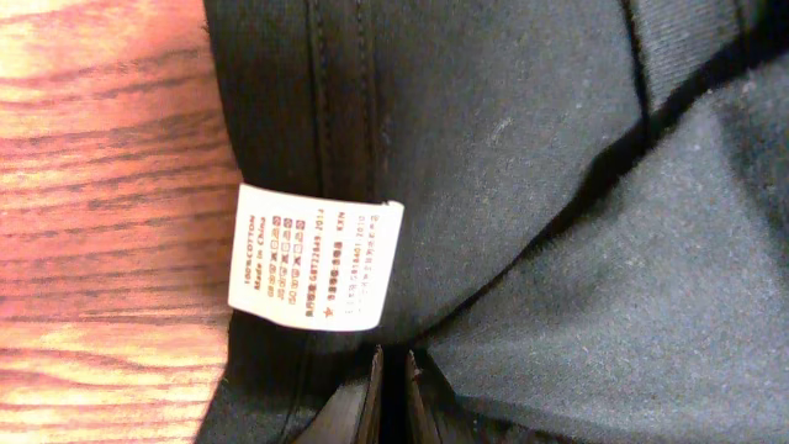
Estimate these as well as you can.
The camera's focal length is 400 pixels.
1. Width of the white care tag please. Reply in plain English.
The white care tag: about 32 mm.
